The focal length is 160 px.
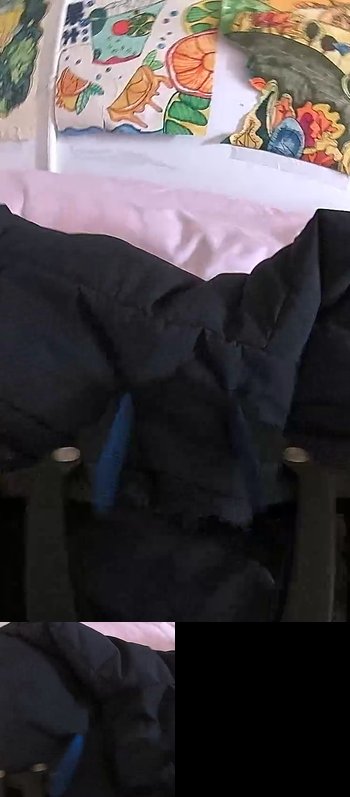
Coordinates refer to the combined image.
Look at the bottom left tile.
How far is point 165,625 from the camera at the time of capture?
0.805 feet

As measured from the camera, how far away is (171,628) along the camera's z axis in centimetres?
24.2

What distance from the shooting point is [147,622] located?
0.246 meters

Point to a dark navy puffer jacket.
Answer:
[105, 690]

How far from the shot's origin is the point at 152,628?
23.3 centimetres

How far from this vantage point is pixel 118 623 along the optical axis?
234mm
